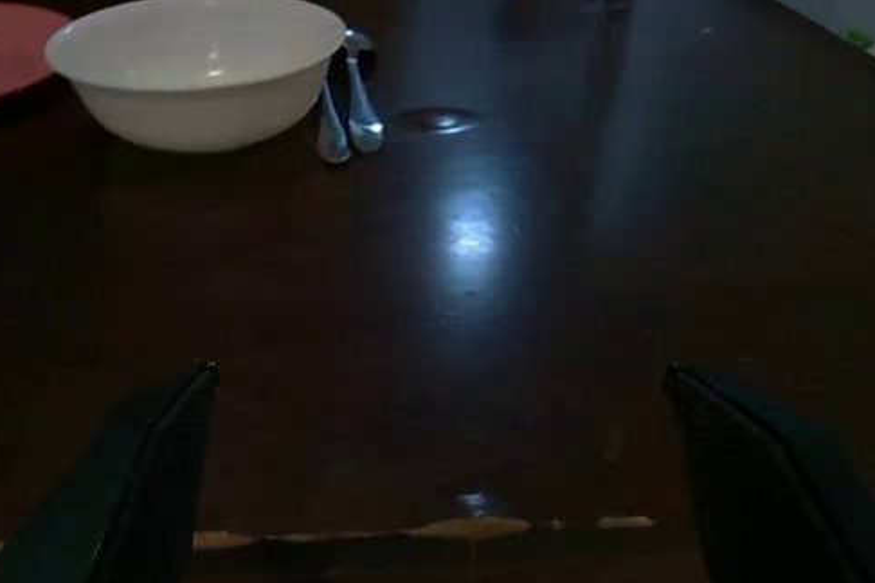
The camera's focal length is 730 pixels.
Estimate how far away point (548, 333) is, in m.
0.254
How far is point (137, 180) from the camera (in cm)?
35.7
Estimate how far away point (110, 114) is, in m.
0.344
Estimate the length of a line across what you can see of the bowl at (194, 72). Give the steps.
Real span ≈ 12.7 cm
Endpoints: (58, 72), (328, 72)
Span in the image = 328 − 58 = 270 px
